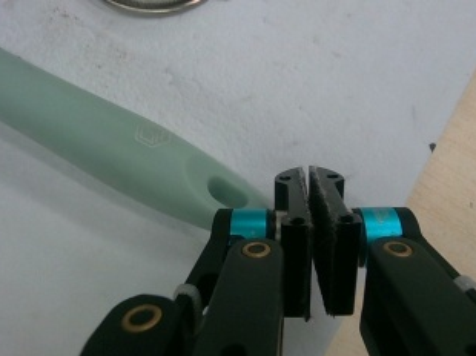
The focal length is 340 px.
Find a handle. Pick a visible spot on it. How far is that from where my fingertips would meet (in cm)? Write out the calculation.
Where the fingertips would meet: pixel (298, 203), depth ≈ 11.2 cm
Handle: pixel (99, 145), depth ≈ 11.1 cm
Ahead = object depth − fingertip depth = 11.1 − 11.2 = -0.1 cm
Right of the fingertips ≈ -6.7 cm
Down from the fingertips ≈ -1.9 cm
Total distance = √(ahead² + right² + down²) = √((-0.1)² + (-6.7)² + (-1.9)²) = 7.0 cm
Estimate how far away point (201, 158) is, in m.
0.100
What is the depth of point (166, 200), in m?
0.094
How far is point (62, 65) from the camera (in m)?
0.137
